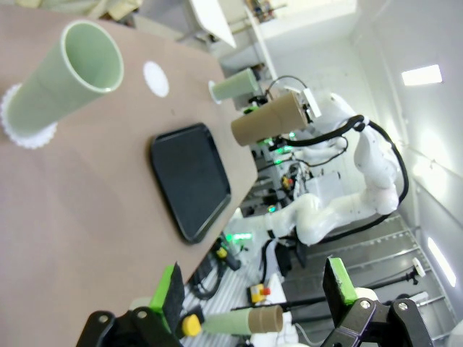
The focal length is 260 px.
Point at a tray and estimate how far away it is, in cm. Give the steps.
Position in the image: (190, 181)
Edge pixels: (174, 131), (210, 226)
Apparent size = sqrt((210 - 174)^2 + (226 - 131)^2) = 102 px
Physical size: about 25.9 cm
Depth = focal length * physical size / apparent size = 260 * 25.9 / 102 = 66.0 cm
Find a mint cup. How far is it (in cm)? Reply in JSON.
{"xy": [69, 76], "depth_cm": 19.5}
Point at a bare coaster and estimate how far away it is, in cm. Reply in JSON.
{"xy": [155, 78], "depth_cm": 61.7}
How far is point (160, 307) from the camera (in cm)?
10.7
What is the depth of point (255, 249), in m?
1.13
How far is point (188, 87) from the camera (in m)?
0.78
